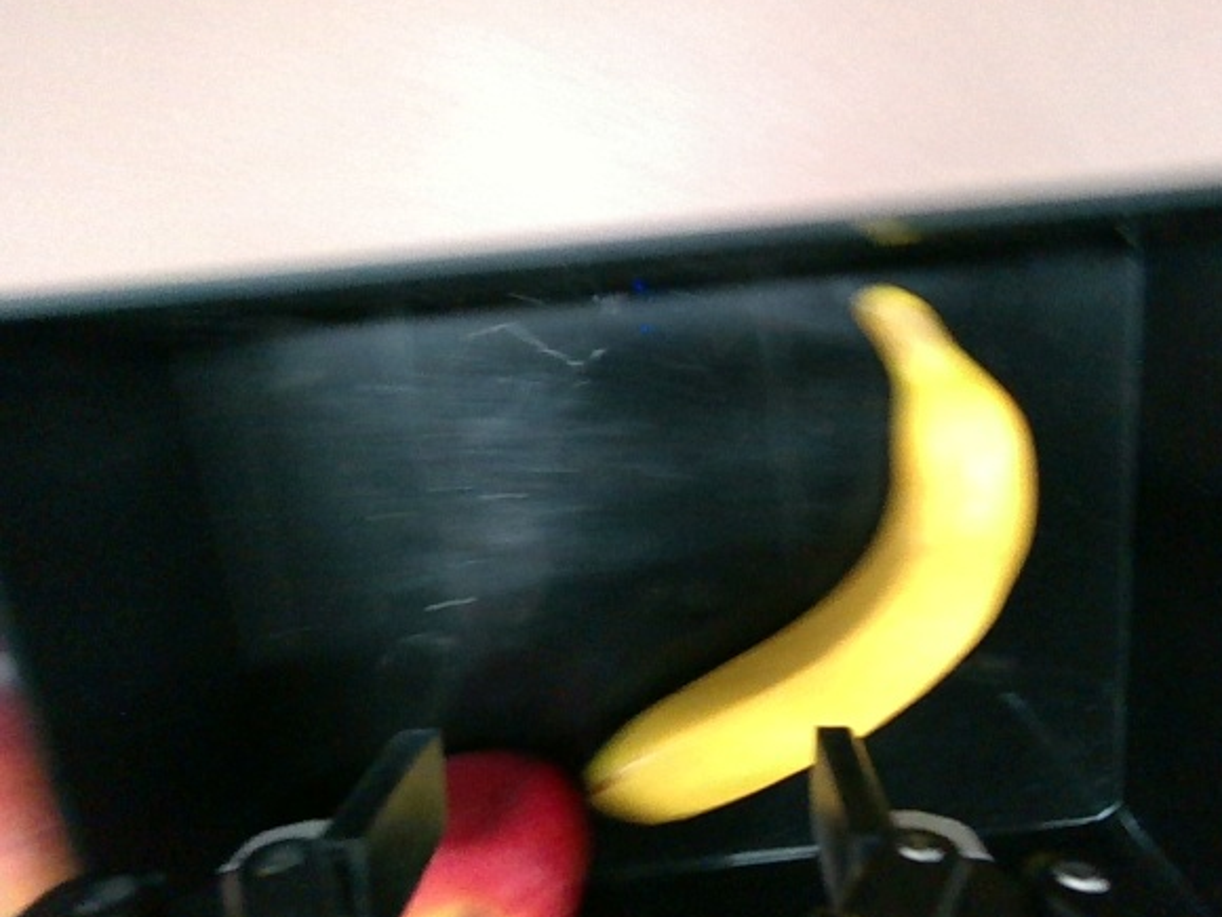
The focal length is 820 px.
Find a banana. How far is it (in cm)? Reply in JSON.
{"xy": [885, 591], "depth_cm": 25.2}
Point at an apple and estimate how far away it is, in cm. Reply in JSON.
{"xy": [496, 867], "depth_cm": 24.0}
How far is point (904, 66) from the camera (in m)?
0.238
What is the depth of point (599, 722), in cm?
28.3
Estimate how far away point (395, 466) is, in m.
0.259
